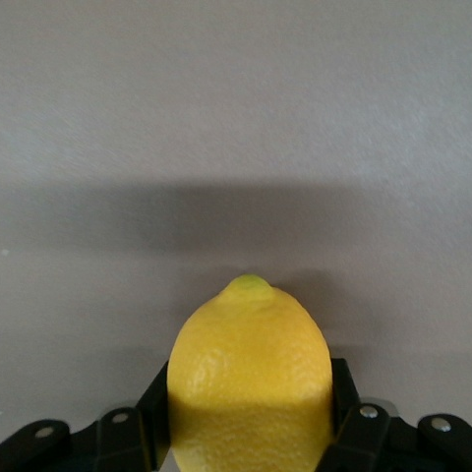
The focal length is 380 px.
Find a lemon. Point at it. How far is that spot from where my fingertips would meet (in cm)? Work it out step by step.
Where the fingertips would meet: at (255, 376), depth ≈ 16.4 cm
Lemon: at (251, 381), depth ≈ 11.8 cm
Forward = object depth − fingertip depth = 11.8 − 16.4 = -4.6 cm
Right of the fingertips ≈ 0.2 cm
Down from the fingertips ≈ -1.5 cm
Distance = √(forward² + right² + down²) = √((-4.6)² + 0.2² + (-1.5)²) = 4.8 cm
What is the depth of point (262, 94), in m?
0.156
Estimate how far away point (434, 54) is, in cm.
14.8
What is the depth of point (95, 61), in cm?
16.0
